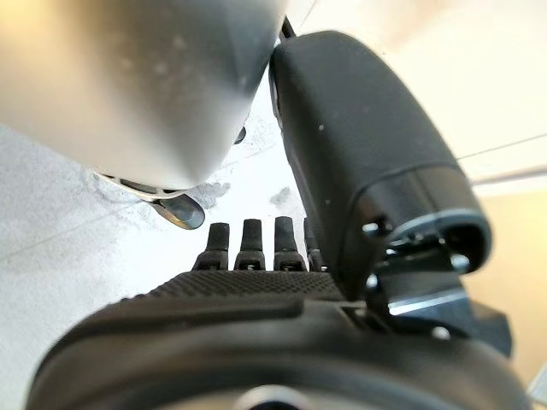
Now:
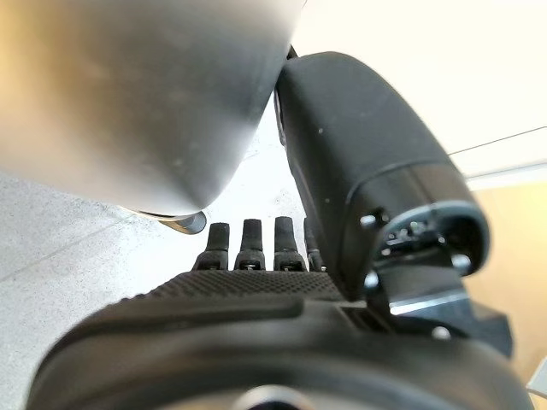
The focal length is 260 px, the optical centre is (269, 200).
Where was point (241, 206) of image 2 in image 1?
[241, 205]
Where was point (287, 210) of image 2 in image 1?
[287, 210]
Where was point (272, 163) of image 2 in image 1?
[274, 161]
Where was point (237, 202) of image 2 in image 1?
[237, 199]
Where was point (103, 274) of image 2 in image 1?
[98, 262]
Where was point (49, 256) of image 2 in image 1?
[45, 241]
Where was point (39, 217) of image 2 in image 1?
[38, 201]
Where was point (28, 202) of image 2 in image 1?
[29, 185]
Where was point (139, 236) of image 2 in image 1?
[137, 226]
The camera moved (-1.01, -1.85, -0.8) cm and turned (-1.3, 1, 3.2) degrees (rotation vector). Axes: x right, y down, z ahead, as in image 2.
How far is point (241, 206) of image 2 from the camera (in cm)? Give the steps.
In image 1: (241, 205)
Lens distortion: small
With the camera's turn undone = (241, 205) rotated by (1.3, -1, -3.2) degrees = (237, 201)
Disparity in y = 201 - 206 = -5 px, too small to triangulate
Depth by eye: about 62.4 cm
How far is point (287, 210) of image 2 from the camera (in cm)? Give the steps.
In image 1: (287, 210)
Lens distortion: small
With the camera's turn undone = (287, 210) rotated by (1.3, -1, -3.2) degrees = (283, 203)
Disparity in y = 203 - 210 = -7 px, too small to triangulate
Depth by eye: about 65.0 cm
